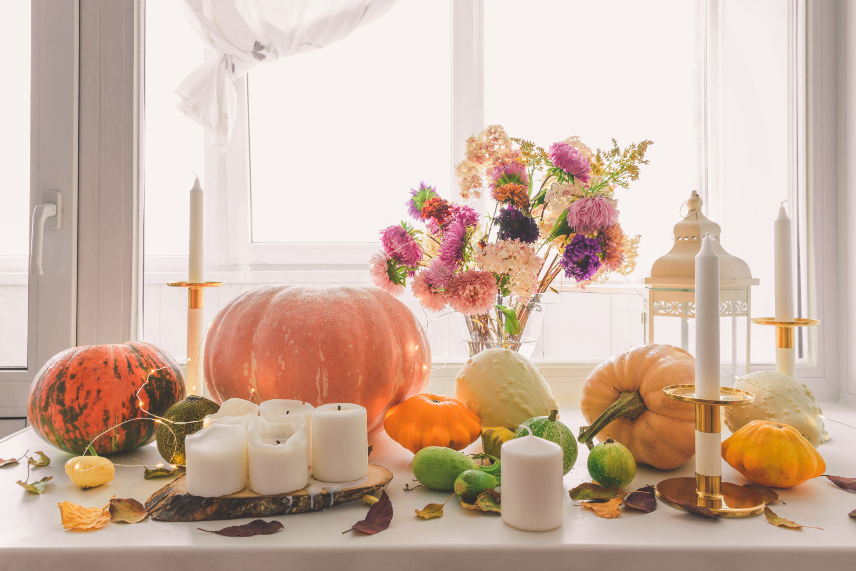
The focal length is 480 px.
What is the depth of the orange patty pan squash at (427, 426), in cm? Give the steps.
Endpoints: (384, 426), (479, 419)
Actual size ~ 15.6 cm
Apparent size = sqrt((479 - 384)**2 + (426 - 419)**2) = 95 px
Distance = focal length * actual size / apparent size = 480 * 15.6 / 95 = 78.8 cm
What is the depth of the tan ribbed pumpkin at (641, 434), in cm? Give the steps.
Endpoints: (654, 343), (655, 467)
Actual size ~ 19.4 cm
Apparent size = sqrt((655 - 654)**2 + (467 - 343)**2) = 124 px
Distance = focal length * actual size / apparent size = 480 * 19.4 / 124 = 75.1 cm
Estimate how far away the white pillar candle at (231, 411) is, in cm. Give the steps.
Endpoints: (205, 416), (257, 415)
Actual size ~ 7.7 cm
Apparent size = sqrt((257 - 205)**2 + (416 - 415)**2) = 52 px
Distance = focal length * actual size / apparent size = 480 * 7.7 / 52 = 71.1 cm
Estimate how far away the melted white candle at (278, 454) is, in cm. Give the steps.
Endpoints: (278, 415), (278, 494)
Actual size ~ 9.8 cm
Apparent size = 494 - 415 = 79 px
Distance = focal length * actual size / apparent size = 480 * 9.8 / 79 = 59.5 cm
